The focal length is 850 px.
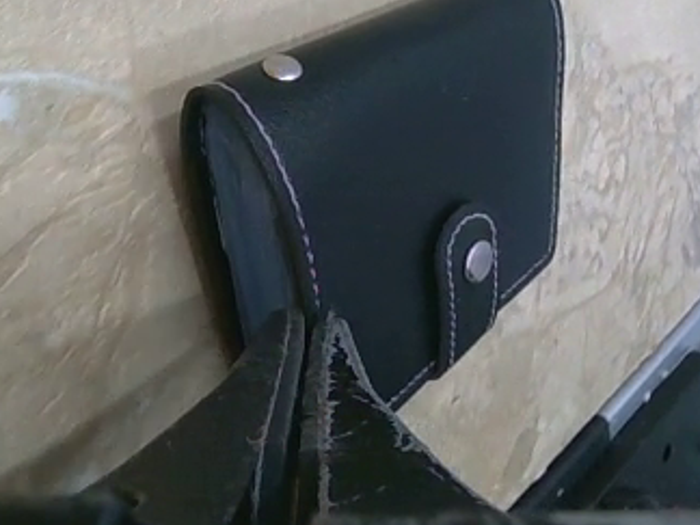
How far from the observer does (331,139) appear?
14.2cm

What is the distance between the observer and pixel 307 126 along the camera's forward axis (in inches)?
5.43

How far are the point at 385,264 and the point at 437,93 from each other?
35 millimetres

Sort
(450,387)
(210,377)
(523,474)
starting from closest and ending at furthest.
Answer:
(210,377)
(450,387)
(523,474)

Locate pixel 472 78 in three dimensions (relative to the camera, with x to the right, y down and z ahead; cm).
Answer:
(2.5, -3.8, 17.1)

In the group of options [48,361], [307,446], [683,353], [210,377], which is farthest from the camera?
[683,353]

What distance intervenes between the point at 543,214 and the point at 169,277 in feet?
0.305

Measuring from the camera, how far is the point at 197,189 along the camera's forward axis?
0.490 ft

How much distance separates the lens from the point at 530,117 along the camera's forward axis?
19.1 centimetres

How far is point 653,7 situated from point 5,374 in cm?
23.1

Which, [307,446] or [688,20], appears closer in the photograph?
[307,446]

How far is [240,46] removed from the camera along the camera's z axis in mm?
159

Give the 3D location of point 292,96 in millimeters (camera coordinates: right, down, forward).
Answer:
(-9, -28, 137)

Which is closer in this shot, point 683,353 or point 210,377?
point 210,377

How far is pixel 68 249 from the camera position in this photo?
0.466 feet

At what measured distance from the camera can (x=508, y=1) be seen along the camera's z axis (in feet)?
0.595

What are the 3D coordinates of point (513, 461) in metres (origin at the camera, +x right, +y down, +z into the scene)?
(0.048, 0.058, 0.254)

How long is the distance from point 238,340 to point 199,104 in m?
0.053

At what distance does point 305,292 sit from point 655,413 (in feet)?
0.652

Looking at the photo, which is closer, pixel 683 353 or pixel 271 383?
pixel 271 383

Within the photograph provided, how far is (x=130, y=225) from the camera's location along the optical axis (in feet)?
0.492

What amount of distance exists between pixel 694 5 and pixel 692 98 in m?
0.033

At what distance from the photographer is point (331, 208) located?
143 millimetres
